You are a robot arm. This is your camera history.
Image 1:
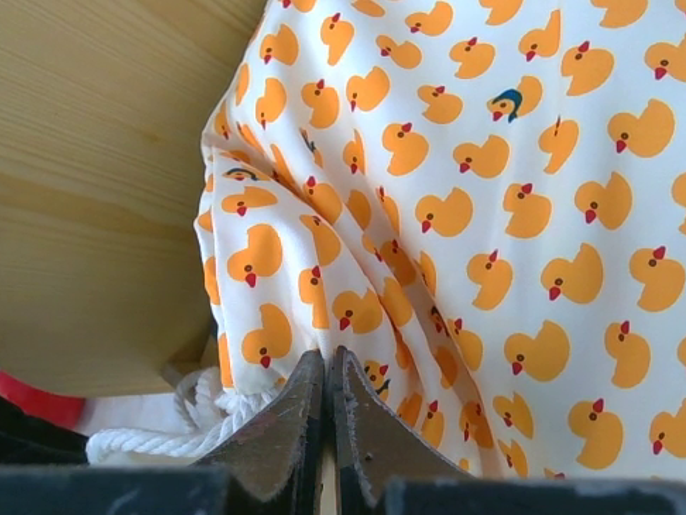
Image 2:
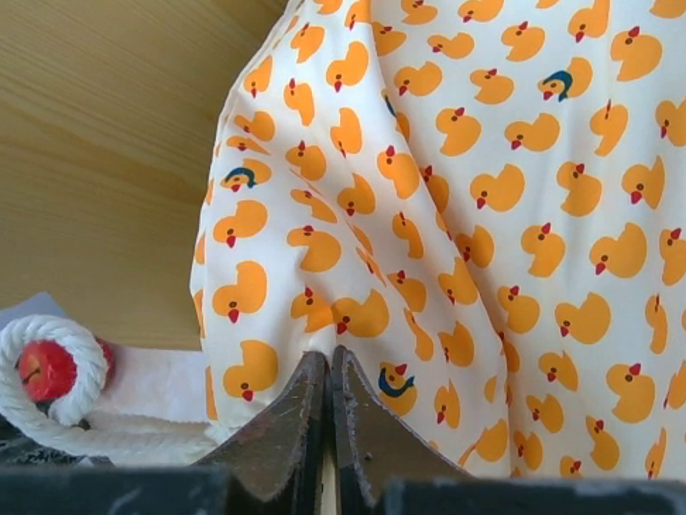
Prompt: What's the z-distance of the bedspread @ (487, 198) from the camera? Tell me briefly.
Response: About 6.8 in.

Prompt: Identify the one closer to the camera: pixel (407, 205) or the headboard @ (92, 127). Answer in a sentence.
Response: Pixel (407, 205) is closer.

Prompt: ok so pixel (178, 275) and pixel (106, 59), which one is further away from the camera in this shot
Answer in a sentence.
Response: That's pixel (178, 275).

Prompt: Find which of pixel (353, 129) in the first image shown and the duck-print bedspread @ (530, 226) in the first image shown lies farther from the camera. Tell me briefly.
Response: pixel (353, 129) in the first image shown

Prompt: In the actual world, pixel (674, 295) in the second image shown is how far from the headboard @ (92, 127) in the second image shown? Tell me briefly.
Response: Best guess: 8.6 in.

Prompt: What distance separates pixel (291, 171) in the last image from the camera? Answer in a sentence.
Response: It's 7.0 in away.

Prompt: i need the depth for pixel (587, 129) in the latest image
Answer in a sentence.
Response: That's 6.7 in.

